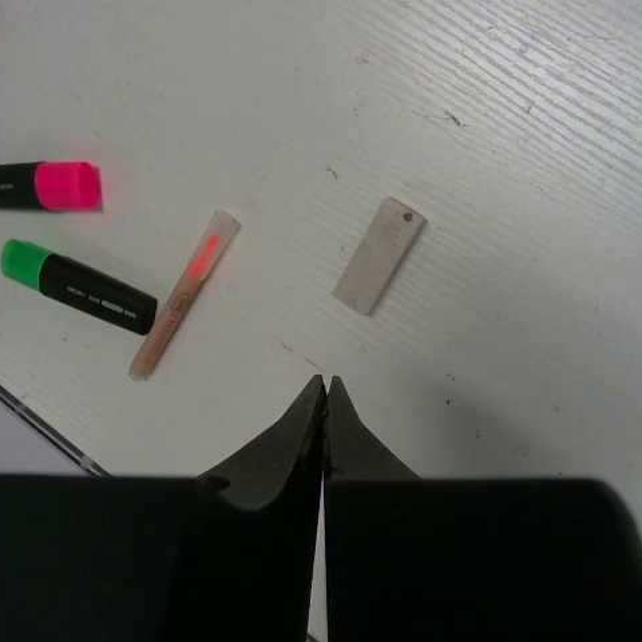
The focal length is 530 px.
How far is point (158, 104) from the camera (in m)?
0.277
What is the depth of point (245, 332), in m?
0.290
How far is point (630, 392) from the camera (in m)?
0.230
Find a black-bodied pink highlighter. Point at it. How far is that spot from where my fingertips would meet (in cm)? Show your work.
Where the fingertips would meet: at (325, 387), depth ≈ 14.9 cm
Black-bodied pink highlighter: at (24, 186), depth ≈ 30.1 cm
Forward = object depth − fingertip depth = 30.1 − 14.9 = 15.2 cm
Right of the fingertips ≈ -18.1 cm
Down from the fingertips ≈ -9.9 cm
Straight-line distance = √(forward² + right² + down²) = √(15.2² + (-18.1)² + (-9.9)²) = 25.6 cm
